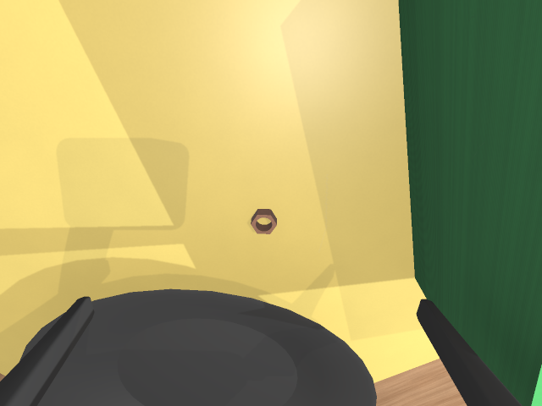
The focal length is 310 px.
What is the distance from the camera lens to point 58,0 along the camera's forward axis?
97mm

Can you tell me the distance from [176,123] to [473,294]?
4.42 inches

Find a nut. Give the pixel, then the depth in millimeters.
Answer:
(261, 227), 136 millimeters

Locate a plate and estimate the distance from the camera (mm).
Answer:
(205, 355), 177 mm

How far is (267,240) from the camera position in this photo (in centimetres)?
14.2

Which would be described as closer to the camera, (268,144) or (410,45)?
(410,45)

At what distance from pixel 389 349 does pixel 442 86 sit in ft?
0.503

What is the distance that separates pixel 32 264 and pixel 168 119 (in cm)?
10.3

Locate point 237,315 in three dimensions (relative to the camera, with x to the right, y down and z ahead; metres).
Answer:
(-0.016, 0.055, 0.153)

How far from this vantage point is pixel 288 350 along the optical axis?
174mm

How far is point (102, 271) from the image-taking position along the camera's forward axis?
15.2 cm

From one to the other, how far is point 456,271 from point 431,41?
69mm

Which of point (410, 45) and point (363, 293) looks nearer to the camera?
point (410, 45)

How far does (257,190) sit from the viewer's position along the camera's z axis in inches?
5.10

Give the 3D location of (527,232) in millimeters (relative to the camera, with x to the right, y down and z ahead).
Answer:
(50, 6, 61)

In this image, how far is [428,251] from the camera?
12.4 cm

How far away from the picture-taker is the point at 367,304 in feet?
0.533

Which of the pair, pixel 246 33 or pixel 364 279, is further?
pixel 364 279

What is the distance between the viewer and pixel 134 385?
0.192 meters
